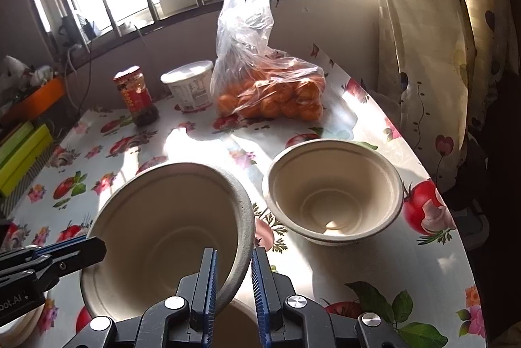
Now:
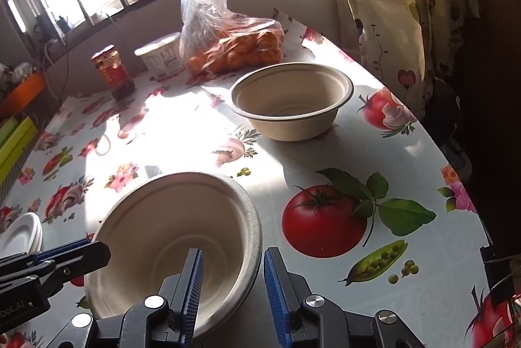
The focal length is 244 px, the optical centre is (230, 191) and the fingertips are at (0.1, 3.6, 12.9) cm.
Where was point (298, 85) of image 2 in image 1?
[342, 168]
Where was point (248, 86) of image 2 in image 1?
[288, 164]
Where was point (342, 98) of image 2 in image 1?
[390, 206]
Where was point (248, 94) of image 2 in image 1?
[286, 176]
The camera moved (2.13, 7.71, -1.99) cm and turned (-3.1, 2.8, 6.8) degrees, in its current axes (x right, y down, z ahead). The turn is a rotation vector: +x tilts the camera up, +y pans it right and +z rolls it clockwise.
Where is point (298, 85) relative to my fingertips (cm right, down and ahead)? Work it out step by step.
Same point in image 1: (342, 168)
Lens distortion: too large to triangulate
Depth by eye ≈ 26.9 cm
Right of the camera ≈ 8.3 cm
Down from the camera ≈ -13.0 cm
Offset = (right, down, depth) - fingertips = (8.3, -13.0, 26.9) - (0.1, 3.6, 12.9) = (8.2, -16.6, 14.0) cm
Between the fingers? no
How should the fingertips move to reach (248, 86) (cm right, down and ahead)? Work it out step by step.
Same point in image 1: (288, 164)
Lens distortion: too large to triangulate
Depth by eye ≈ 26.8 cm
Right of the camera ≈ 2.1 cm
Down from the camera ≈ -12.4 cm
Offset = (right, down, depth) - fingertips = (2.1, -12.4, 26.8) - (0.1, 3.6, 12.9) = (2.0, -16.0, 13.9) cm
Between the fingers? no
